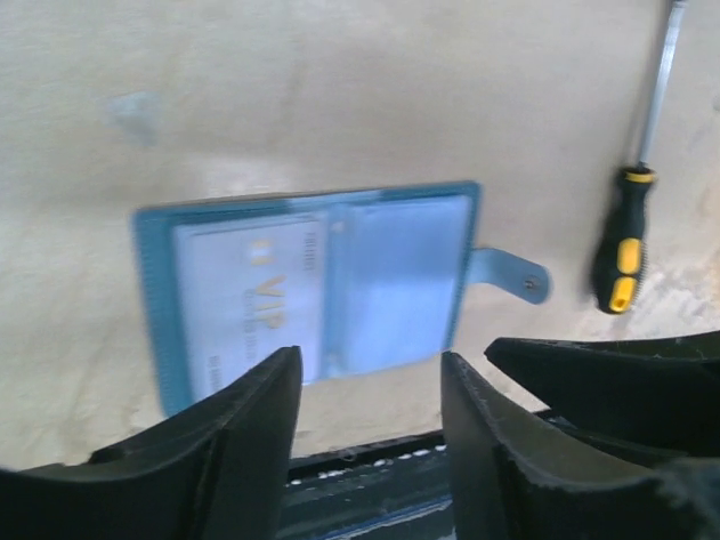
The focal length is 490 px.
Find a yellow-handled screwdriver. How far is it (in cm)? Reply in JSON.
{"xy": [621, 251], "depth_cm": 31.2}
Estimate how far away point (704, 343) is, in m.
0.18
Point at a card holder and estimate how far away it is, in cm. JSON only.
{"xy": [329, 273], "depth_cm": 22.3}
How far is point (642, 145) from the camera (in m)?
0.30
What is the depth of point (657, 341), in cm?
18.6
